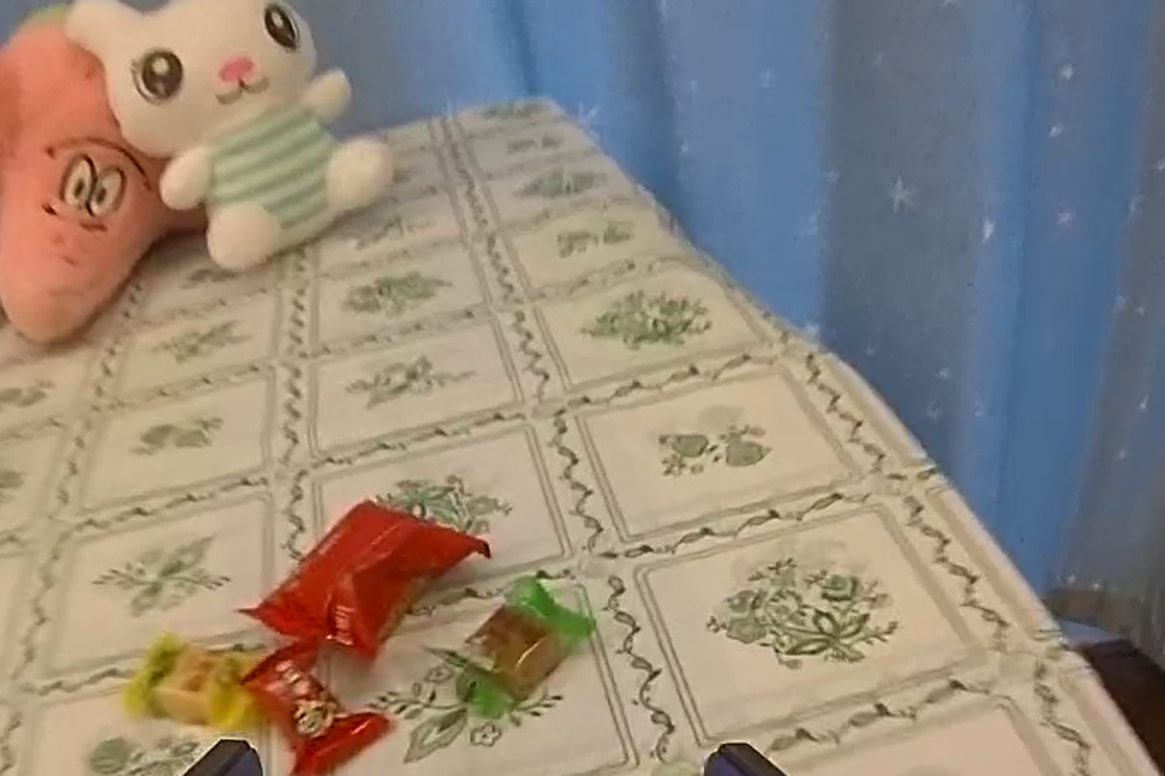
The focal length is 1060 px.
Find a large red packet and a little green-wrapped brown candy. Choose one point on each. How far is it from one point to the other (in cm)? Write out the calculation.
Large red packet: at (345, 594), depth ≈ 30.9 cm
Little green-wrapped brown candy: at (519, 645), depth ≈ 29.5 cm
Offset across the image ≈ 5.2 cm
Depth offset = 30.9 - 29.5 = 1.4 cm
Total distance = √(offset across the image² + depth offset²) = √(5.2² + 1.4²) = 5.4 cm
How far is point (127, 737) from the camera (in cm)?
31.2
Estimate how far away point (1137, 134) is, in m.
0.75
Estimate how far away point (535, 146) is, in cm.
64.0
